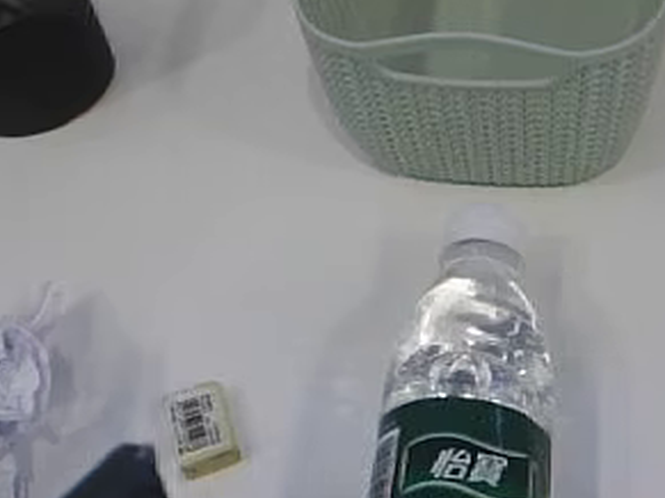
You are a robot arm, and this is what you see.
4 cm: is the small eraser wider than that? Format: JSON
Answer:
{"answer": false}
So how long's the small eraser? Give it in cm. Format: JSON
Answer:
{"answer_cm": 3.3}
